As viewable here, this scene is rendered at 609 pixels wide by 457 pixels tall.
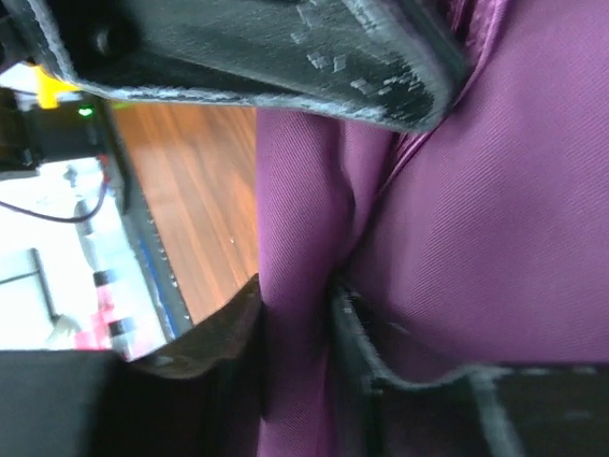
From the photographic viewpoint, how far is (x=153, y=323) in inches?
19.50

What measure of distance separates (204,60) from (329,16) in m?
0.032

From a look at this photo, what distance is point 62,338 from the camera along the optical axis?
76.58 inches

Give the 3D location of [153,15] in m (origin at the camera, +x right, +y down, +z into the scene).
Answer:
(-0.032, -0.045, 0.089)

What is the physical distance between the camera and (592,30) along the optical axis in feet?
0.225

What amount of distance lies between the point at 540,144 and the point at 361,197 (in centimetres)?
4.5

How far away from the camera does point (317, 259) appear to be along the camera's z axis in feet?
0.373

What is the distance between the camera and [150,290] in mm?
441

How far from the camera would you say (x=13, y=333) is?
2.061m

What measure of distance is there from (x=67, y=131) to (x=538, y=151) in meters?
0.460

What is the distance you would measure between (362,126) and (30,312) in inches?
98.40

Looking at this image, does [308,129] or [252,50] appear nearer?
[252,50]

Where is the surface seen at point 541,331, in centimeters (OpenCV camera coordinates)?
(4.9, 2.1, 8.6)

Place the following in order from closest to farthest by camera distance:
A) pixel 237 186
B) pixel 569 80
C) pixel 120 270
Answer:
pixel 569 80 < pixel 237 186 < pixel 120 270

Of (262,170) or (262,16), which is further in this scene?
(262,170)

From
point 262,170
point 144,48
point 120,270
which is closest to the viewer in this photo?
point 144,48

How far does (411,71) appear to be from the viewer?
78 millimetres

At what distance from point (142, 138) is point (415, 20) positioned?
0.313 metres

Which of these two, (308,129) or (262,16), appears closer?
(262,16)

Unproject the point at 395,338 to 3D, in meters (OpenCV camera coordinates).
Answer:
(0.019, 0.023, 0.087)

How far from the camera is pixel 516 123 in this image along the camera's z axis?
3.16 inches

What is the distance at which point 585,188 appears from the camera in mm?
74
